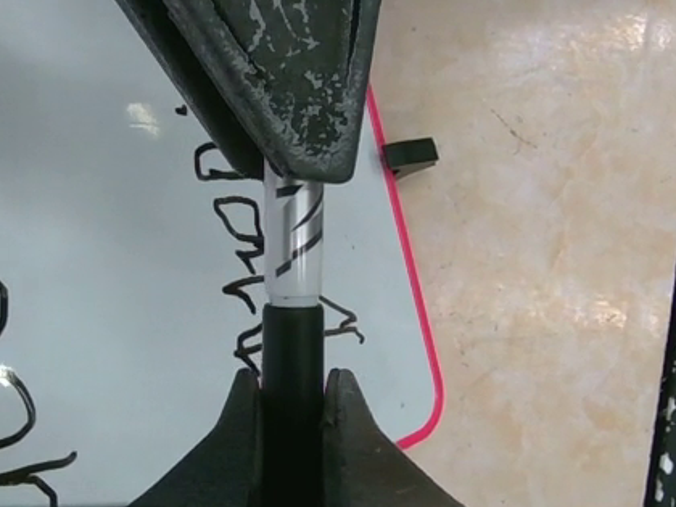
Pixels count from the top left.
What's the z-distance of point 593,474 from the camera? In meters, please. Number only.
0.400
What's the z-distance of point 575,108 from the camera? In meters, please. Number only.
0.398
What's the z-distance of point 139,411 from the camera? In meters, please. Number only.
0.267
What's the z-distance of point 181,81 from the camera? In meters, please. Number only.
0.116
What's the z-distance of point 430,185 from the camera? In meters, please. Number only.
0.404
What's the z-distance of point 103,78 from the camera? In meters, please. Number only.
0.282
